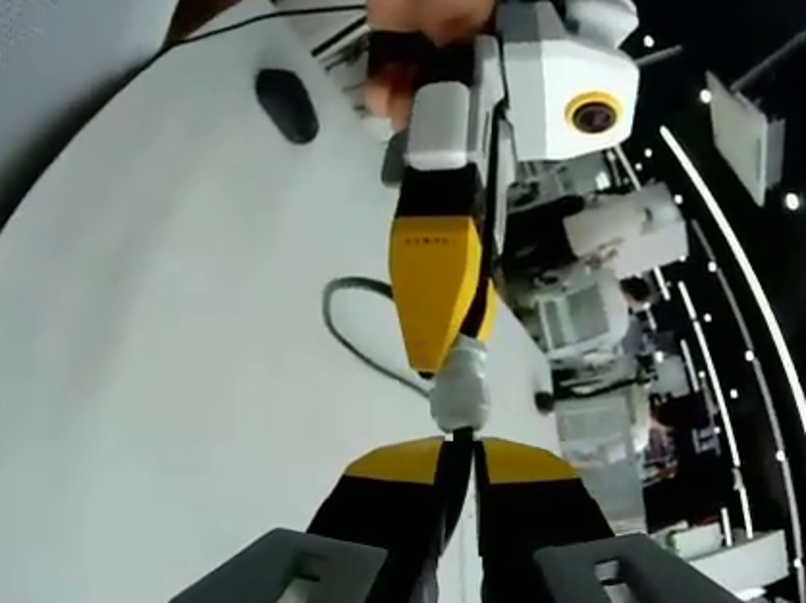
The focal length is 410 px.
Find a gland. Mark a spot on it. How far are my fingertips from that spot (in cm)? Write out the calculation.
Where the fingertips would meet: pixel (460, 429), depth ≈ 12.5 cm
Gland: pixel (461, 384), depth ≈ 11.6 cm
Ahead = object depth − fingertip depth = 11.6 − 12.5 = -0.9 cm
Right of the fingertips ≈ 0.0 cm
Down from the fingertips ≈ -2.0 cm
Total distance = √(ahead² + right² + down²) = √((-0.9)² + 0.0² + (-2.0)²) = 2.2 cm
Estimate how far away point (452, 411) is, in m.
0.111
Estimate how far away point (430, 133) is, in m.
0.133
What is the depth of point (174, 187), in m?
0.270
